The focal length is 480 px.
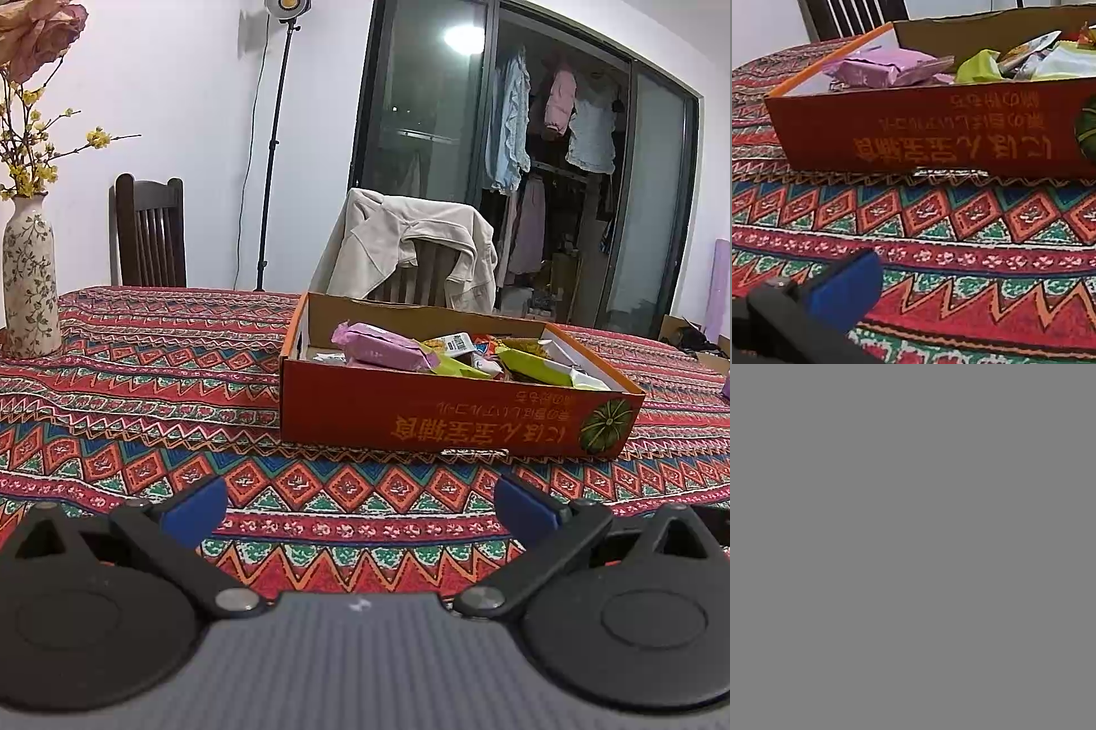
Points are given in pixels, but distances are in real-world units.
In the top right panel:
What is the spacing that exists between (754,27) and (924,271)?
0.834 m

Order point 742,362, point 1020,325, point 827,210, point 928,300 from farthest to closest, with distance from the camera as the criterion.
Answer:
point 827,210
point 928,300
point 1020,325
point 742,362

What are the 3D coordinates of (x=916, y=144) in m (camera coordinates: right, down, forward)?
(0.001, -0.026, 0.337)

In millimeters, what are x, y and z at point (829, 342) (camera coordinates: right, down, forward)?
(-15, 26, 74)

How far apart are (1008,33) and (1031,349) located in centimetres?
37.9

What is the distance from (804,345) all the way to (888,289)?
0.186m

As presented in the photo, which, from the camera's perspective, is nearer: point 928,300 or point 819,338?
point 819,338

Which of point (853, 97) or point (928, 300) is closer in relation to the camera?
point (928, 300)

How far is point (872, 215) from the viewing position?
32.4 centimetres

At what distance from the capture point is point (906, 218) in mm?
312

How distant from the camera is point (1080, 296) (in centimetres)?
21.1

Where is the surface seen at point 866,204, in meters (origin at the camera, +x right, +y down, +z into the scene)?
(-0.034, 0.016, 0.339)

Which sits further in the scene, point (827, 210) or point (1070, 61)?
point (827, 210)

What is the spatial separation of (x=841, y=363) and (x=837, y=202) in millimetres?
289

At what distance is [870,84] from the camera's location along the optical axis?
38.2 centimetres

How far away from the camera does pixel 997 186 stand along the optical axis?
1.025ft

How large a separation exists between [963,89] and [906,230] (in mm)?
94

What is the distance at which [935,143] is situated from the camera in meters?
0.328

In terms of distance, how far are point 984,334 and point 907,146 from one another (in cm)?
16.6

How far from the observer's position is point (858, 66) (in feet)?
1.269

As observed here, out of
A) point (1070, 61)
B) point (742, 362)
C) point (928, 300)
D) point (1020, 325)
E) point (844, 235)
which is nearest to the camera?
point (742, 362)

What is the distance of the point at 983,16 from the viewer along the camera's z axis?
1.618ft

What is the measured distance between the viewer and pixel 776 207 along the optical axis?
37.0cm
